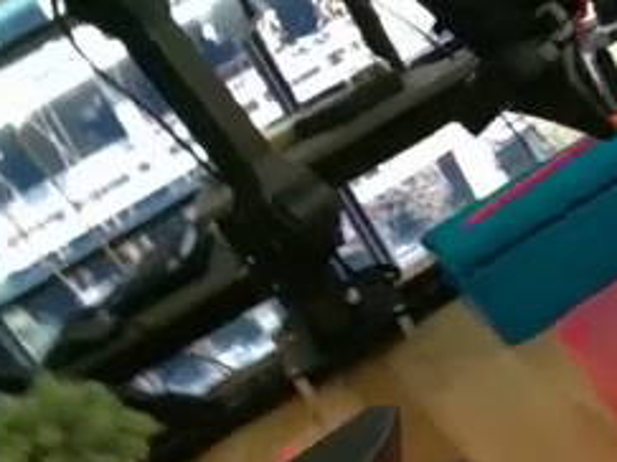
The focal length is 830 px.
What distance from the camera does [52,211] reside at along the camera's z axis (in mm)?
3541

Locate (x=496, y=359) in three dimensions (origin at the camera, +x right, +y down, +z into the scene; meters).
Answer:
(0.136, 0.093, 0.584)

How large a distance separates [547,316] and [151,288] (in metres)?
0.715

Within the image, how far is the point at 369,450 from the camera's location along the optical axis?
8.7cm

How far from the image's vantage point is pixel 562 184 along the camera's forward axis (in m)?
0.744

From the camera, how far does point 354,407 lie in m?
0.654

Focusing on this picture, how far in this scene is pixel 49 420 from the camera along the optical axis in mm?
636

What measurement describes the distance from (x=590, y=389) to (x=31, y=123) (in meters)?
3.275

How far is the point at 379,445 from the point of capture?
0.292 feet

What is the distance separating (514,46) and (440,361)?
24.4 cm

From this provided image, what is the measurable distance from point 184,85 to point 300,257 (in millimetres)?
169

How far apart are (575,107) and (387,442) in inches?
20.99

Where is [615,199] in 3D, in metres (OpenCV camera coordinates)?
(0.226, -0.025, 0.582)

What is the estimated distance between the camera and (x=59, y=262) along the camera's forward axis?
3564mm

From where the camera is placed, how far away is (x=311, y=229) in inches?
28.71

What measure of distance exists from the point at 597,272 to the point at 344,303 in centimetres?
25.0

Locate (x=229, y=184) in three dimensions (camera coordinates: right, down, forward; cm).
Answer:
(-6.2, -3.9, 74.4)

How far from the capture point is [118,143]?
138.42 inches
